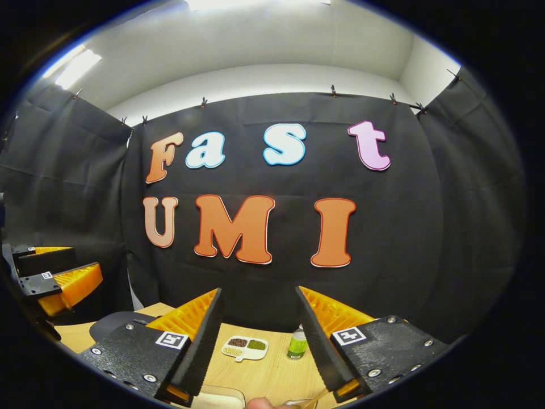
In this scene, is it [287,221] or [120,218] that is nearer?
[287,221]

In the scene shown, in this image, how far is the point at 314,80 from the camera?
0.834 meters

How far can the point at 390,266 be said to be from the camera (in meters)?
0.585

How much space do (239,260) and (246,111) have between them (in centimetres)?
80.5

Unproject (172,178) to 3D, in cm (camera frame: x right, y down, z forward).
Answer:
(-50.7, -15.7, 81.5)

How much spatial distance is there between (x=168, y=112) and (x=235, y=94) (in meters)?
0.488

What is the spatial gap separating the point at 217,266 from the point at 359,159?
31.08 inches

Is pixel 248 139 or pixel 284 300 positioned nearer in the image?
pixel 284 300

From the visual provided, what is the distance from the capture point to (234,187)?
74.8 centimetres

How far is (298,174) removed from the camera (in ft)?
2.332

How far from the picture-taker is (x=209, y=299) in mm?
119

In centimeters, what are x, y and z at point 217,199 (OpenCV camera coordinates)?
(-23.4, -2.4, 75.1)

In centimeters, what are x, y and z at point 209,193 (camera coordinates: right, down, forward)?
(-27.5, -5.6, 76.4)

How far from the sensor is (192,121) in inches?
33.29

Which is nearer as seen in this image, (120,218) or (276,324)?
(276,324)

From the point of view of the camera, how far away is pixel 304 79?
844mm

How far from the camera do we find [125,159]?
2.755 feet

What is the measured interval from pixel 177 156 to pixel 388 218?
1046 millimetres

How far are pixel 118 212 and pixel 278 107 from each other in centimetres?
112.3

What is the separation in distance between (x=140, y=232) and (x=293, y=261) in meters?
0.858

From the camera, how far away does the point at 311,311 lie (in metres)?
0.101
